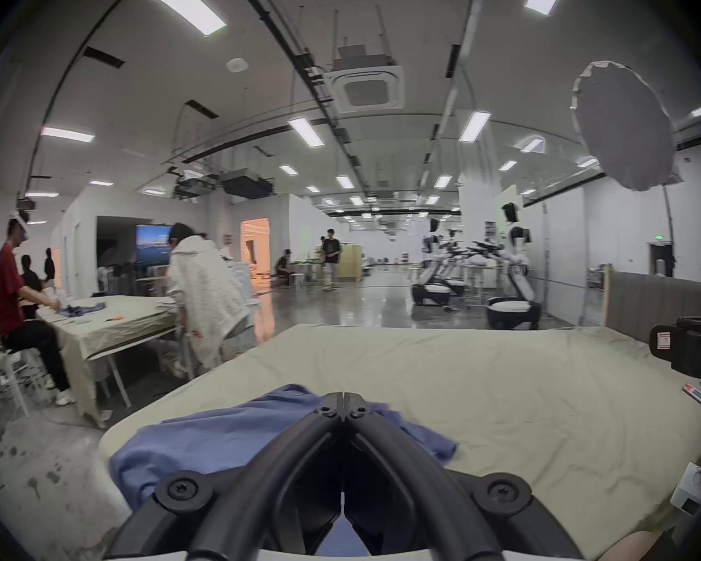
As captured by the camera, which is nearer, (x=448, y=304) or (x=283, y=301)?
(x=448, y=304)

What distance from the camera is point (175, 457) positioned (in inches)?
9.72

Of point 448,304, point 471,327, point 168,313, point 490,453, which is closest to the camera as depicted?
point 490,453

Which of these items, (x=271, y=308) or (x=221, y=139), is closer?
(x=271, y=308)

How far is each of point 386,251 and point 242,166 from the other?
6.13m

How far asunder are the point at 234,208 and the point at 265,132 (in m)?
3.98

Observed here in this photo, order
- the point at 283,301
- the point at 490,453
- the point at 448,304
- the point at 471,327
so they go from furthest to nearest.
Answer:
the point at 283,301 > the point at 448,304 > the point at 471,327 > the point at 490,453

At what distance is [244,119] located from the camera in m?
5.15

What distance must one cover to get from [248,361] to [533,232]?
4340 mm

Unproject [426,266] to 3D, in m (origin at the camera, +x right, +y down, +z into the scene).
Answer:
(1.403, -0.260, 4.187)

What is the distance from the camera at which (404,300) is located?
473.4cm

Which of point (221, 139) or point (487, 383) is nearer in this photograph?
point (487, 383)

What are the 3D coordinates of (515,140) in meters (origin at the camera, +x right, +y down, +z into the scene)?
(5.521, -4.784, 5.691)

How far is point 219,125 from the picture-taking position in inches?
207.29

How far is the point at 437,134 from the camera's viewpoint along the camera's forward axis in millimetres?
5415

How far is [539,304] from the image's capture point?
2.25 metres

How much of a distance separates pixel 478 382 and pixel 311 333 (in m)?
0.80

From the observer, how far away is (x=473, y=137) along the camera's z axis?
13.062ft

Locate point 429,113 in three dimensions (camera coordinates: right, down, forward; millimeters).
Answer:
(2344, -4981, 5599)

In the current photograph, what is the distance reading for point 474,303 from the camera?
4138 millimetres

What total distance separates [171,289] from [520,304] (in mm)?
3294

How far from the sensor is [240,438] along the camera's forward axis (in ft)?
1.16

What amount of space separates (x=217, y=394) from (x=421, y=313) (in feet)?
11.29
